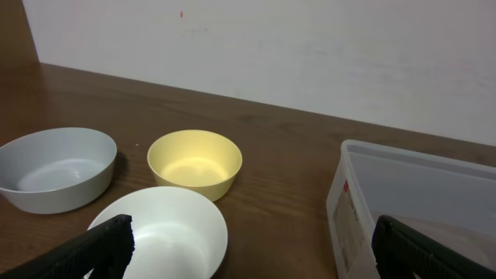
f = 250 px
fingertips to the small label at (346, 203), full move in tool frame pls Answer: 9.8 centimetres to the right, 9.8 centimetres down, 13.0 centimetres forward
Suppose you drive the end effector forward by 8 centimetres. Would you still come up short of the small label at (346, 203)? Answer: yes
